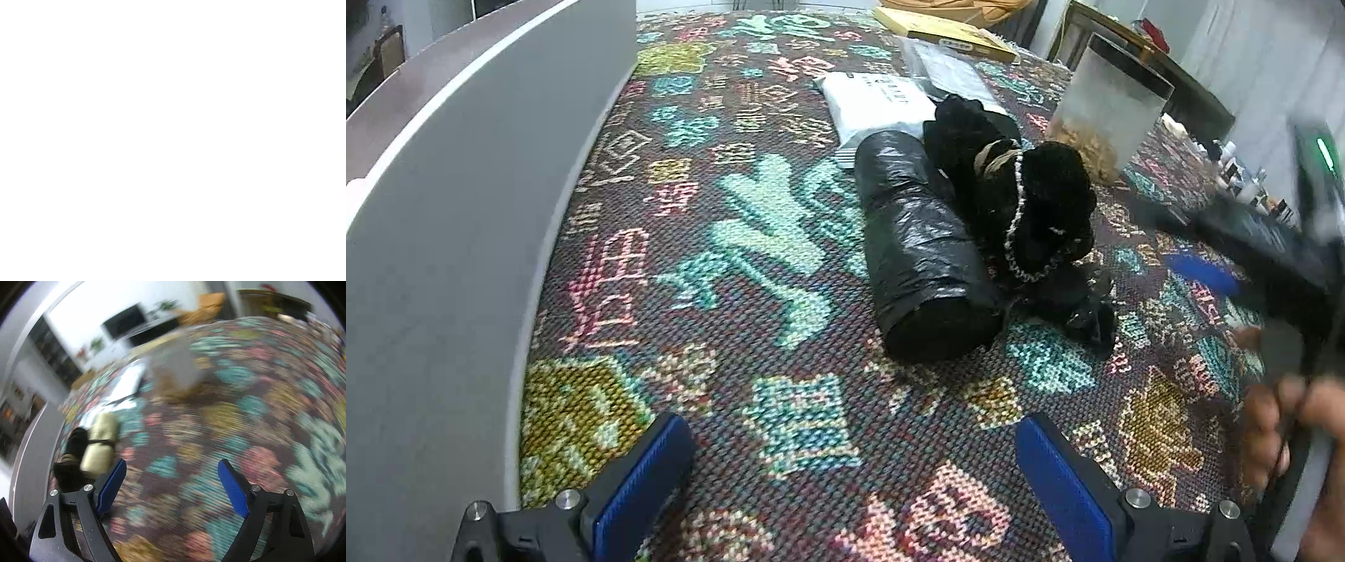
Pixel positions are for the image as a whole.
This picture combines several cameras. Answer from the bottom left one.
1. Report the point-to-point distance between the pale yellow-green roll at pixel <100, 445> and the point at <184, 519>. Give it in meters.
0.137
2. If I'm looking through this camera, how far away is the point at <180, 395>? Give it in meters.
0.180
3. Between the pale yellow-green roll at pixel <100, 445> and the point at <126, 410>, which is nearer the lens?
pale yellow-green roll at pixel <100, 445>
